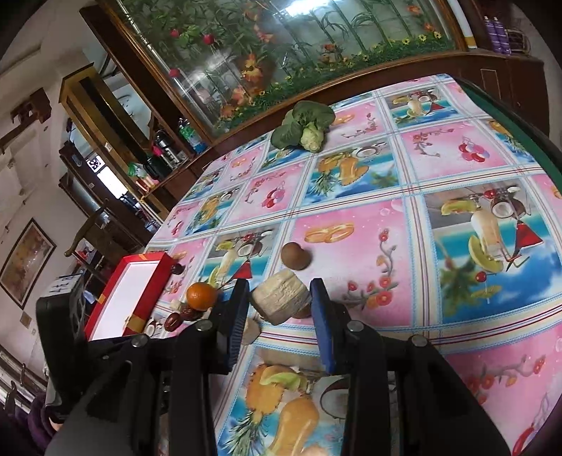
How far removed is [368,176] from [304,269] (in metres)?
0.140

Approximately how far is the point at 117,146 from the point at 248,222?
2232 millimetres

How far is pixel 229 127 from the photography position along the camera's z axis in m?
1.379

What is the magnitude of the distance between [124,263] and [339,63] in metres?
1.315

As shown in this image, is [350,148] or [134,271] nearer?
[350,148]

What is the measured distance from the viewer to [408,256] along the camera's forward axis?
0.151 m

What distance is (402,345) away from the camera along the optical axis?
2.66 inches

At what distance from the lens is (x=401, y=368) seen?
6.1cm

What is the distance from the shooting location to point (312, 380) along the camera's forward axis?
0.404 ft

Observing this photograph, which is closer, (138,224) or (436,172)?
(436,172)

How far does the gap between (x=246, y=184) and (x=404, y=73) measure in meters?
1.045

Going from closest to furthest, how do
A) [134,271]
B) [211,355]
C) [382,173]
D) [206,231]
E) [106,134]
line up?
[211,355]
[382,173]
[206,231]
[134,271]
[106,134]

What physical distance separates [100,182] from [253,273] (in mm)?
3993

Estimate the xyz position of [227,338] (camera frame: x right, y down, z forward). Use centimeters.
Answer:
(-2.0, 4.2, 7.3)

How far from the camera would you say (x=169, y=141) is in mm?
1683

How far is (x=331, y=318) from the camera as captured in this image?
0.282ft

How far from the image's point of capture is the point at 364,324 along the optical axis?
7.9cm

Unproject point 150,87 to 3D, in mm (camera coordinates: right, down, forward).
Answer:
(-1030, -1120, 1227)

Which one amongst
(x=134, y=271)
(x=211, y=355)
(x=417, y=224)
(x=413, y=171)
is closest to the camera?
(x=211, y=355)

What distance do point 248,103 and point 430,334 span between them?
1.436 m

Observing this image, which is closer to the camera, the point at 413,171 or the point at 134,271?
the point at 413,171

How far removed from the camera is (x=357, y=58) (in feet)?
2.808

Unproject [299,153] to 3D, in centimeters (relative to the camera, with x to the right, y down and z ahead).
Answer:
(3.6, -14.5, 40.5)
